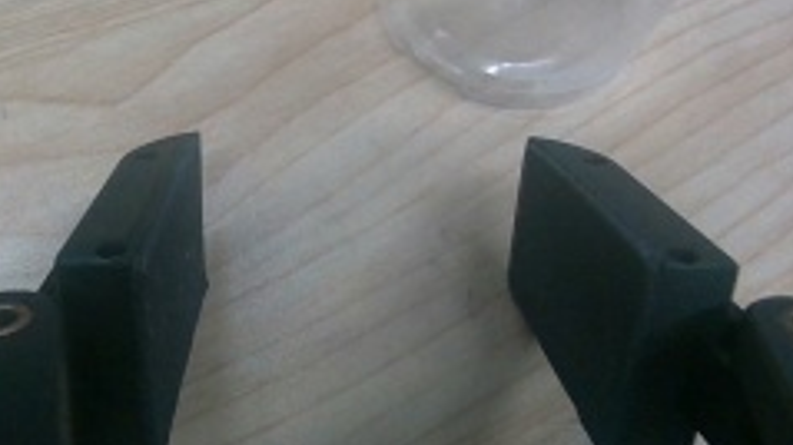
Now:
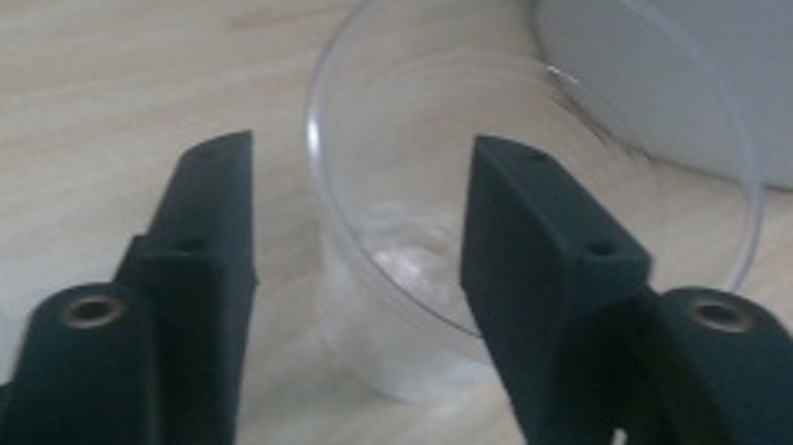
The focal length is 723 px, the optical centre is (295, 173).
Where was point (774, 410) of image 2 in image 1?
on the gripper
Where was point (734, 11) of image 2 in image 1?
out of view
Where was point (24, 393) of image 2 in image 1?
on the gripper
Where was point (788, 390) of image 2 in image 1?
on the gripper
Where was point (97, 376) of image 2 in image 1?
on the gripper
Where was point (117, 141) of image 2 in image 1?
out of view
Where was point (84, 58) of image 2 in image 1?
out of view
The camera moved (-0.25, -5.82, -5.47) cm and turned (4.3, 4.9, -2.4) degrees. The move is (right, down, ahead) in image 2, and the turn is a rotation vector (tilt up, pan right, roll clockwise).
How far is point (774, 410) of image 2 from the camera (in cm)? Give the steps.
Match in image 1: it moves with the camera, so can't triangulate
Depth ≈ 5.9 cm
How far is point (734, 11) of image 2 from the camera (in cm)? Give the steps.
Match in image 1: out of view, so can't triangulate
Depth ≈ 19.4 cm
